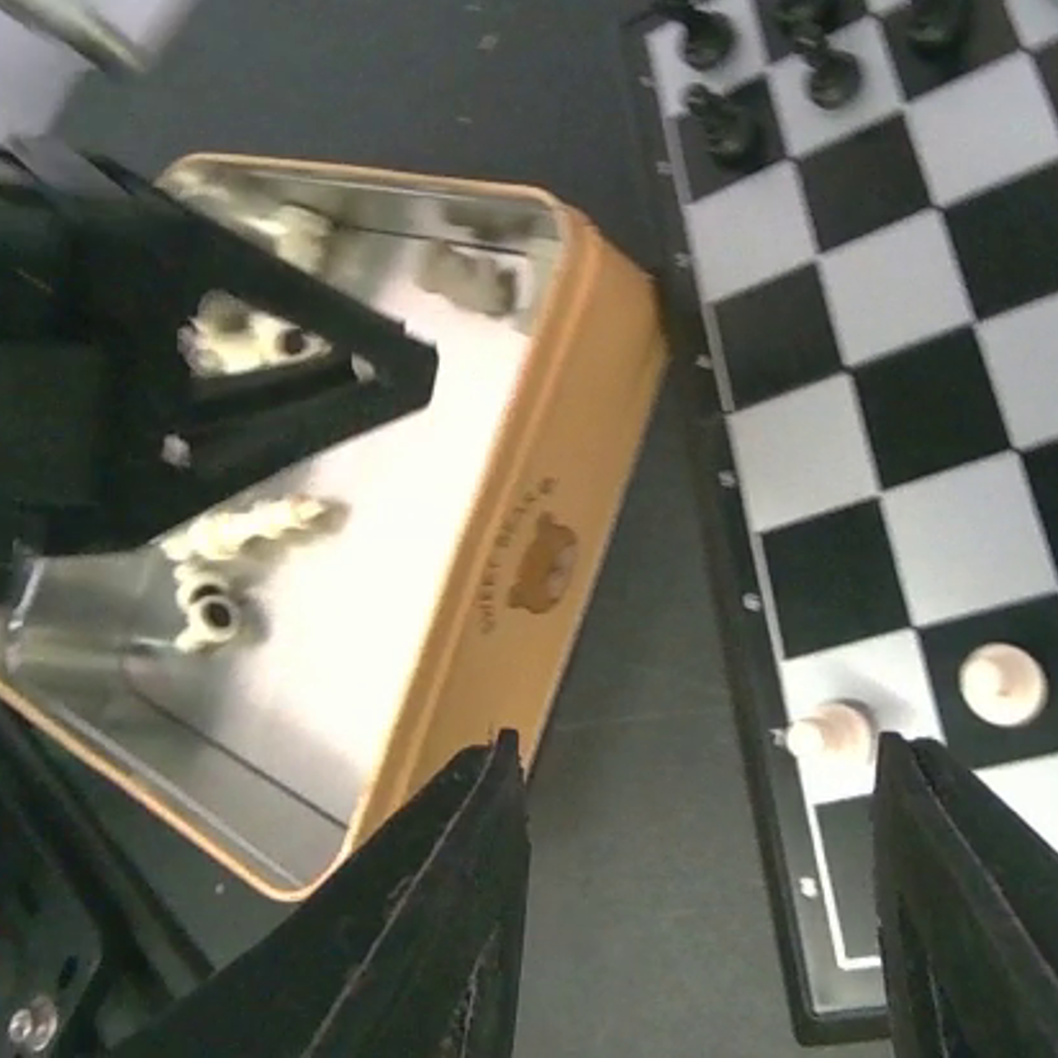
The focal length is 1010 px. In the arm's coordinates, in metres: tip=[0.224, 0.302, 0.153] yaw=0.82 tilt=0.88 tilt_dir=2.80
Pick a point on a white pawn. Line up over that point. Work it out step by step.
White pawn: pixel (838, 735)
Spot straight below the gripper: (977, 794)
Error right in the image ≈ -0.025 m
Error up in the image ≈ 0.012 m
Image right, in the arm's axes = (cos(yaw), sin(yaw)) = (cos(0.82), sin(0.82)) = (0.682, 0.731)
Image up, in the arm's axes = (-sin(yaw), cos(yaw)) = (-0.731, 0.682)
Move = error right × image right + error up × image up = -0.025 × (0.682, 0.731) + 0.012 × (-0.731, 0.682) = (-0.026, -0.010) m
Goal = tip + move = (0.224, 0.302) + (-0.026, -0.010) = (0.198, 0.292) m
Length of the move = √((-0.026)² + (-0.010)²) = 0.028 m
Already lined up (within 0.02 m)? 0.028 ≥ 0.02, so no
